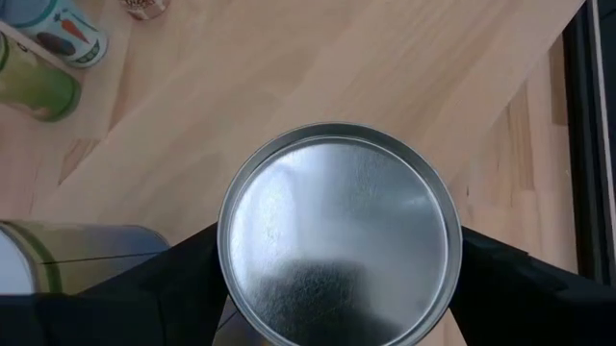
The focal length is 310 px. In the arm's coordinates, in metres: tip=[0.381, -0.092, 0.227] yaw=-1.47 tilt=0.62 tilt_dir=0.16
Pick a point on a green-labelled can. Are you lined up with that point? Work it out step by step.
Green-labelled can: pixel (39, 89)
Going straight down, the gripper lands at: (336, 228)
Gap right in the picture ≈ -0.305 m
Gap up in the picture ≈ 0.163 m
Picture right, in the arm's axes = (cos(yaw), sin(yaw)) = (cos(-1.47), sin(-1.47)) = (0.101, -0.995)
Picture up, in the arm's axes = (-sin(yaw), cos(yaw)) = (0.995, 0.101)
Move = gap right * picture right + gap up * picture up = -0.305 * (0.101, -0.995) + 0.163 * (0.995, 0.101) = (0.131, 0.320) m
New position = tip + move = (0.381, -0.092) + (0.131, 0.320) = (0.512, 0.228) m
Distance to move = sqrt(0.131^2 + 0.320^2) = 0.346 m
Lined up (within 0.02 m)? 0.346 >= 0.02, so no
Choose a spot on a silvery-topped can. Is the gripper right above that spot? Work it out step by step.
Silvery-topped can: pixel (50, 20)
Going straight down, the gripper lands at: (336, 228)
Gap right in the picture ≈ -0.281 m
Gap up in the picture ≈ 0.224 m
Picture right, in the arm's axes = (cos(yaw), sin(yaw)) = (cos(-1.47), sin(-1.47)) = (0.101, -0.995)
Picture up, in the arm's axes = (-sin(yaw), cos(yaw)) = (0.995, 0.101)
Move = gap right * picture right + gap up * picture up = -0.281 * (0.101, -0.995) + 0.224 * (0.995, 0.101) = (0.194, 0.302) m
New position = tip + move = (0.381, -0.092) + (0.194, 0.302) = (0.575, 0.210) m
Distance to move = sqrt(0.194^2 + 0.302^2) = 0.359 m
Lined up (within 0.02 m)? 0.359 >= 0.02, so no
